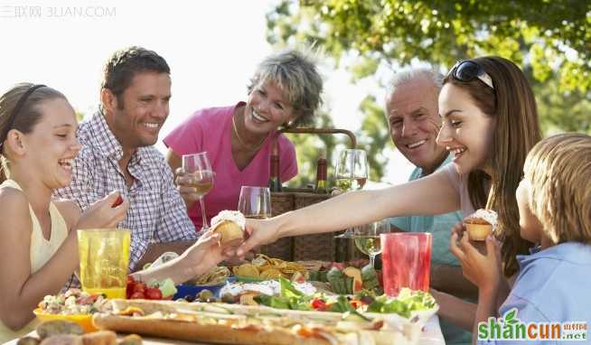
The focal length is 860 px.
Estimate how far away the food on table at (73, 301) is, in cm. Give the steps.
Endpoints: (37, 305), (110, 304)
Physical size ~ 20.6 cm
Size in pixels = sqrt((110 - 37)**2 + (305 - 304)**2) = 73 px
Depth = focal length * physical size / size in pixels = 860 * 20.6 / 73 = 242.7 cm
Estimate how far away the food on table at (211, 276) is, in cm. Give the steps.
Endpoints: (195, 285), (226, 266)
Physical size ~ 14.3 cm
Size in pixels = sqrt((226 - 195)**2 + (285 - 266)**2) = 36 px
Depth = focal length * physical size / size in pixels = 860 * 14.3 / 36 = 341.6 cm
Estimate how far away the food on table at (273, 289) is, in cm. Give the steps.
Endpoints: (218, 294), (314, 286)
Physical size ~ 32.7 cm
Size in pixels = sqrt((314 - 218)**2 + (294 - 286)**2) = 96 px
Depth = focal length * physical size / size in pixels = 860 * 32.7 / 96 = 292.9 cm
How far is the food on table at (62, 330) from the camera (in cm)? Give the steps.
Endpoints: (36, 332), (82, 326)
Physical size ~ 10.8 cm
Size in pixels = sqrt((82 - 36)**2 + (332 - 326)**2) = 46 px
Depth = focal length * physical size / size in pixels = 860 * 10.8 / 46 = 201.9 cm
